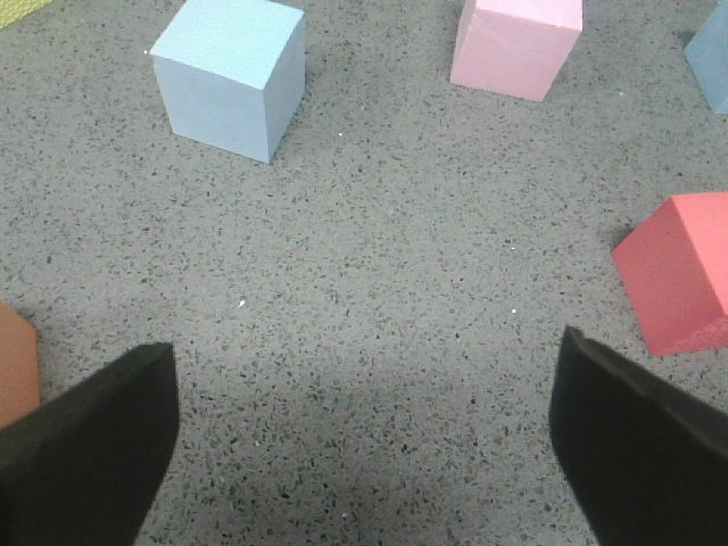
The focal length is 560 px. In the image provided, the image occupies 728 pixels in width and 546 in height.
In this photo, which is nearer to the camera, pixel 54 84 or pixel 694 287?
pixel 694 287

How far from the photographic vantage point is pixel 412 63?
1.227 ft

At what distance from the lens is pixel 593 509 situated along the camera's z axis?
9.0 centimetres

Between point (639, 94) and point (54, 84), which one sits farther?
point (639, 94)

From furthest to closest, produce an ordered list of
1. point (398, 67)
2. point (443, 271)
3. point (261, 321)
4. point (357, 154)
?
point (398, 67)
point (357, 154)
point (443, 271)
point (261, 321)

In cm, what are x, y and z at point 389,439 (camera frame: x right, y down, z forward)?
(1.1, 8.9, 25.9)

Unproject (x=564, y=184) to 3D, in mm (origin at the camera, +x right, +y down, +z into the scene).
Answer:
(121, -38, 340)

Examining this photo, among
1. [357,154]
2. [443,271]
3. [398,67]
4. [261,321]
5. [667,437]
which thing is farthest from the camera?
[398,67]

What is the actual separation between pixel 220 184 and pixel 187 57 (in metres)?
0.070

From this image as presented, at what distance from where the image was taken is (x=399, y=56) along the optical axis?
0.376 m

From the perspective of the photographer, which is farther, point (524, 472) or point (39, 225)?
point (39, 225)

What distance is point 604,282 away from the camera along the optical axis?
1.017ft

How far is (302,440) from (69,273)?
0.143 m

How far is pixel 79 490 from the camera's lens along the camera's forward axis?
73 millimetres

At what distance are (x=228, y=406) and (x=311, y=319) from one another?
0.057 meters

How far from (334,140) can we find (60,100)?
0.530ft

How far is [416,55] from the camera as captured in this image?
37.8cm

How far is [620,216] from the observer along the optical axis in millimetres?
332

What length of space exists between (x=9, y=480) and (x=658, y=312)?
28.8 cm

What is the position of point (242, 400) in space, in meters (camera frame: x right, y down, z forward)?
(-0.057, 0.071, 0.260)

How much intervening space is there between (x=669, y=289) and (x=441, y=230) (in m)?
0.116

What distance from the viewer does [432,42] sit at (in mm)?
385

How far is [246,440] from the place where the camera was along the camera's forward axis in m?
0.252
